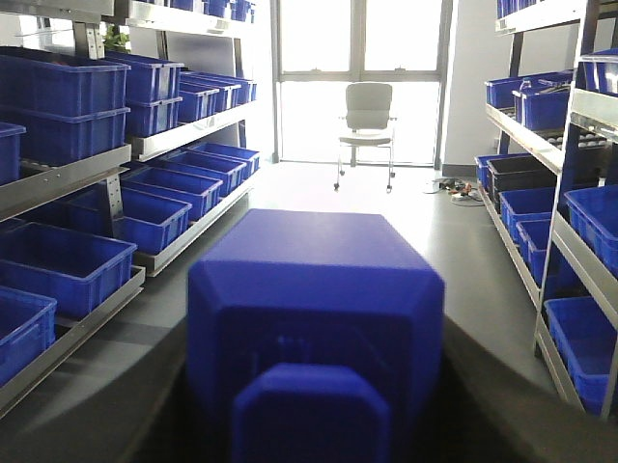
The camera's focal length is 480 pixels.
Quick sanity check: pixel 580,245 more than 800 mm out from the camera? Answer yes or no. Yes.
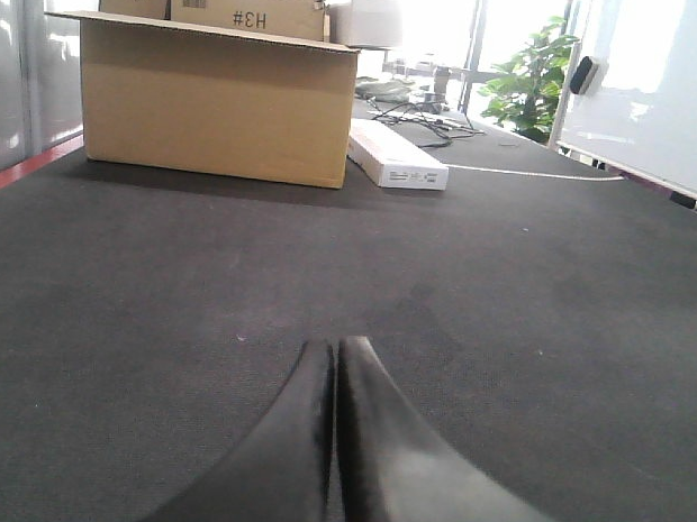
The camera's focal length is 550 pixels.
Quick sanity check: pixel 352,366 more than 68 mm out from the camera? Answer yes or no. Yes.
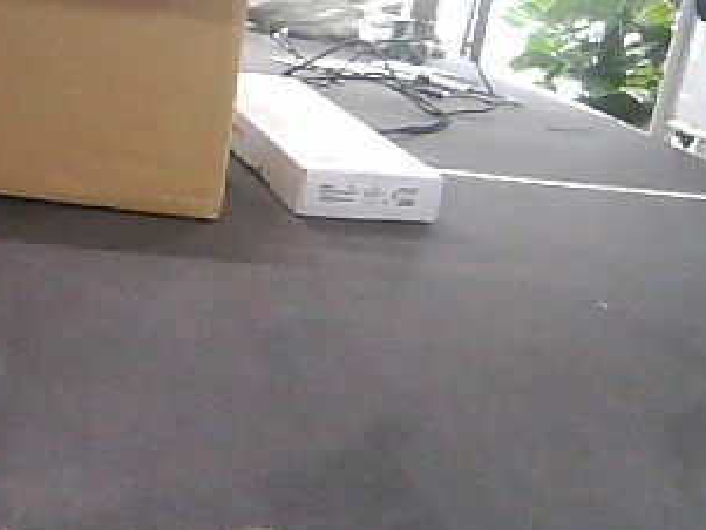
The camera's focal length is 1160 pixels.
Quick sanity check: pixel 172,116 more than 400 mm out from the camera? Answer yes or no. Yes.
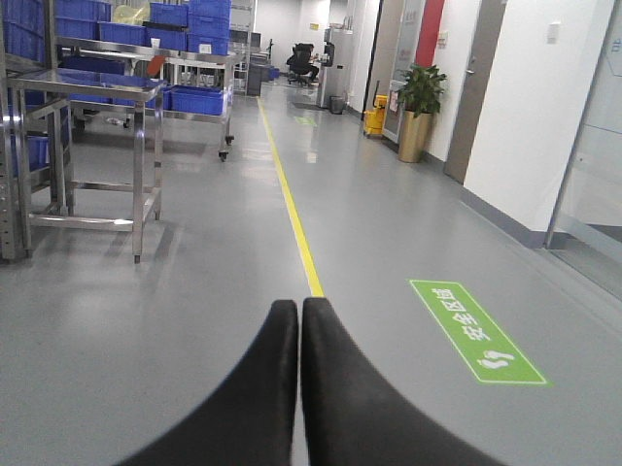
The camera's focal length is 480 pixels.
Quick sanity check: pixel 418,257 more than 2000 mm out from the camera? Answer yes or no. Yes.
